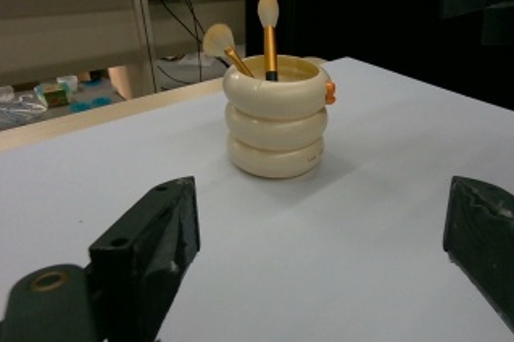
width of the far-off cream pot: 9 cm
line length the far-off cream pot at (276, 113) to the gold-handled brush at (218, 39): 8 cm
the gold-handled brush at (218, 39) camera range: 30 cm
